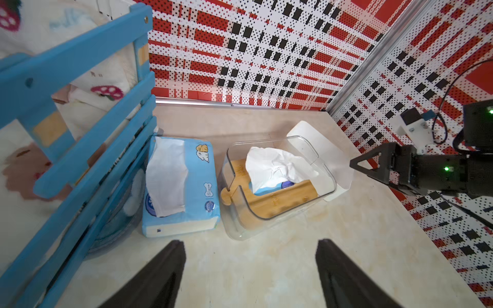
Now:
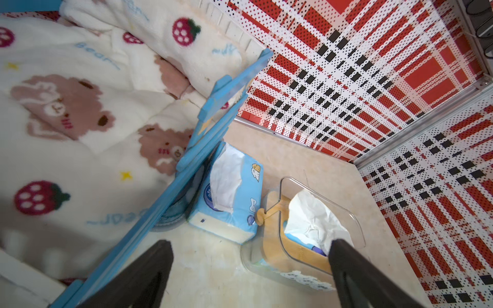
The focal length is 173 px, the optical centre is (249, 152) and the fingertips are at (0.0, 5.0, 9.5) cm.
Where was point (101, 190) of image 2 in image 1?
out of view
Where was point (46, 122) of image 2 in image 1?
out of view
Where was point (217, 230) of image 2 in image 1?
[181, 230]
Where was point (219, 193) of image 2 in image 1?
[162, 197]
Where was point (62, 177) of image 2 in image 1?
out of view
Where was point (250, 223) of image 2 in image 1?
[210, 209]
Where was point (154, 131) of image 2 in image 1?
[28, 154]
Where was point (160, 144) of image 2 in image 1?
[37, 167]
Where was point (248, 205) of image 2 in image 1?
[203, 192]
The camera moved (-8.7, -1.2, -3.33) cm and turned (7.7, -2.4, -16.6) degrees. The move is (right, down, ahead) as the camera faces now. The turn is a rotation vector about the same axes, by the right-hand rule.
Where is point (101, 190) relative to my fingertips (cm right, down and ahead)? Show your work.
Same point in image 1: out of view, so can't triangulate
Depth by eye ≈ 16.5 cm
Right of the camera = (x − centre x) × depth ÷ focal length = (101 − 249) × 16.5 ÷ 173 = -14.1 cm
Down from the camera = (y − centre y) × depth ÷ focal length = (190 − 152) × 16.5 ÷ 173 = 3.6 cm
Offset = (right, down, depth) − fingertips = (-14.1, 3.6, 16.5) − (0.0, 5.0, 9.5) = (-14.1, -1.4, 7.0) cm
Between the fingers? no
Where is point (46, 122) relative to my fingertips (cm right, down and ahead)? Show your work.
Same point in image 1: out of view, so can't triangulate
Depth by eye ≈ 16.6 cm
Right of the camera ≈ -19.6 cm
Down from the camera ≈ -2.7 cm
Offset = (right, down, depth) − fingertips = (-19.6, -2.7, 16.6) − (0.0, 5.0, 9.5) = (-19.6, -7.7, 7.1) cm
Between the fingers? no
